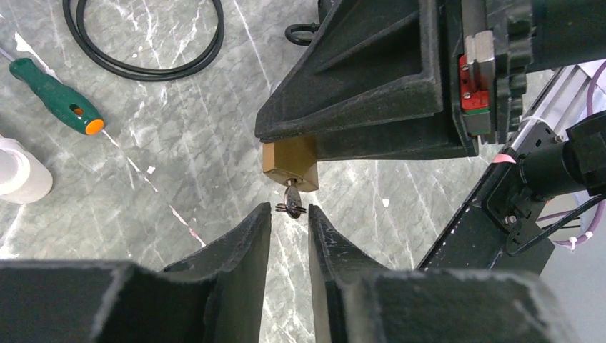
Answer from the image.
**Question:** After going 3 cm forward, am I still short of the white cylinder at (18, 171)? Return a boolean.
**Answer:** true

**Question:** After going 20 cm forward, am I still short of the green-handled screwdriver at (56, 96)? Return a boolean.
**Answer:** false

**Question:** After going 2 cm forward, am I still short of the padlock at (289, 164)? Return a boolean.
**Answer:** false

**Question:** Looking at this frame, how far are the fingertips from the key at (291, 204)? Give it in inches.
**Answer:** 0.3

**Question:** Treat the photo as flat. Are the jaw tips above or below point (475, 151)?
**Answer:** below

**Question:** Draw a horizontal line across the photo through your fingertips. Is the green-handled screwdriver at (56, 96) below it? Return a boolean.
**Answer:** false

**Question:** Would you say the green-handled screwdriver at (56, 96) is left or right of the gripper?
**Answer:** left

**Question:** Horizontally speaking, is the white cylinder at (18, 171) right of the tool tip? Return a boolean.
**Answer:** false

